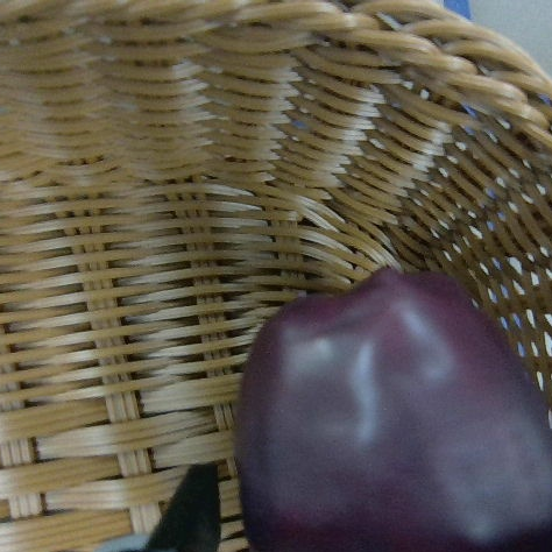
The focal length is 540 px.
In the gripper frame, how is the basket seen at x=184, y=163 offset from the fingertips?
59 millimetres left, 94 millimetres up and 15 millimetres forward.
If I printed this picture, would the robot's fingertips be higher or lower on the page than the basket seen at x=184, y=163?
Lower.
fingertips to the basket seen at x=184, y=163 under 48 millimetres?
No.
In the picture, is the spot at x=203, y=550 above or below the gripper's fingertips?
Below.
